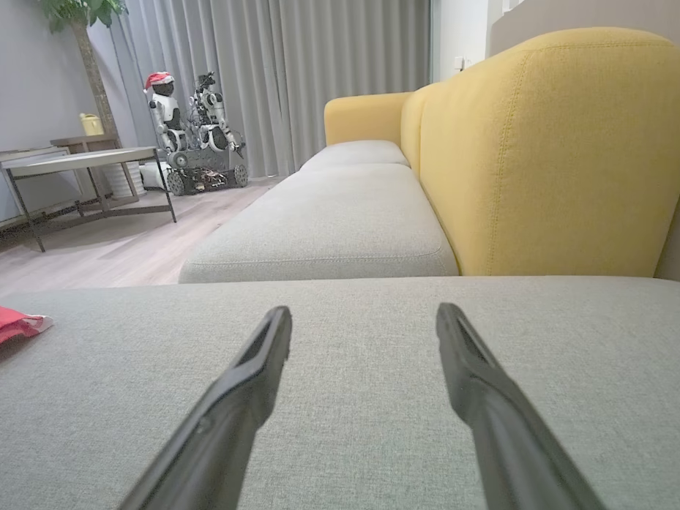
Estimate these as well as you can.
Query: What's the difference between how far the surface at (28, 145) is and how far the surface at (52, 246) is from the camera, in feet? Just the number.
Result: 1.9
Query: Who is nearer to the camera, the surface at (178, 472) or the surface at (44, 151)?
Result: surface at (178, 472)
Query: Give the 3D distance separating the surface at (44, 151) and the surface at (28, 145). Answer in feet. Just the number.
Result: 1.2
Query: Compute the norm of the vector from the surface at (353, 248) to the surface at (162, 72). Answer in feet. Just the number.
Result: 12.3
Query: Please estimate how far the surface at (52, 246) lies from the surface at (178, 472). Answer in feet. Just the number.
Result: 8.7
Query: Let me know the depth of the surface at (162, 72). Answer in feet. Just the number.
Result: 11.7
